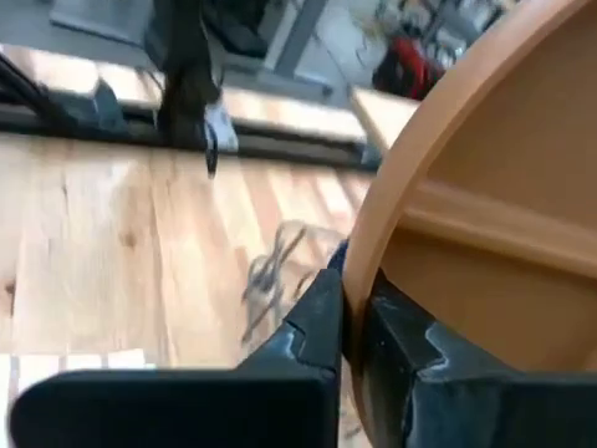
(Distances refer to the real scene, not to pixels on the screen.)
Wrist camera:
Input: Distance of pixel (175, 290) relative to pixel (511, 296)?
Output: 39.3 centimetres
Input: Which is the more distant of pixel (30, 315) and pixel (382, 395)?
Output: Pixel (30, 315)
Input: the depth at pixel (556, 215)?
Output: 11.2 centimetres
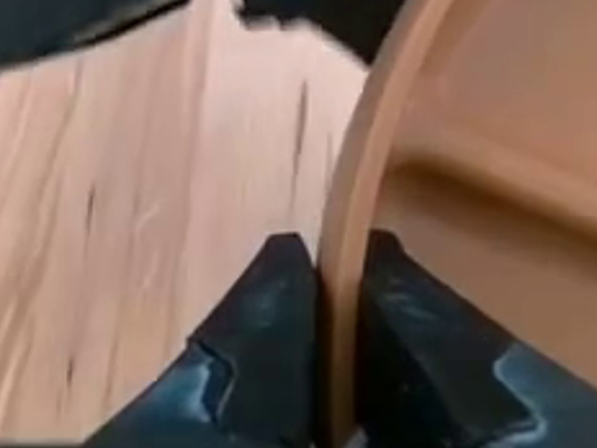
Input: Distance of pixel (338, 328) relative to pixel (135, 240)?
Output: 17.7 centimetres
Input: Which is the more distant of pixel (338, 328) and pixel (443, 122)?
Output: Pixel (443, 122)
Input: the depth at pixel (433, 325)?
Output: 8.0 centimetres
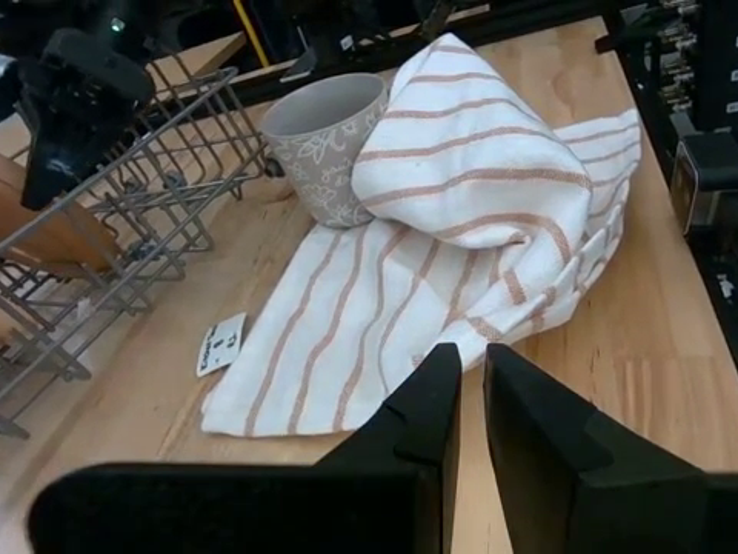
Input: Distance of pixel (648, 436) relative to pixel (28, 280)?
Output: 57.3 centimetres
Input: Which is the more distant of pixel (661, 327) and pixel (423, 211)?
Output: Pixel (423, 211)
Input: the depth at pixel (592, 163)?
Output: 35.1 centimetres
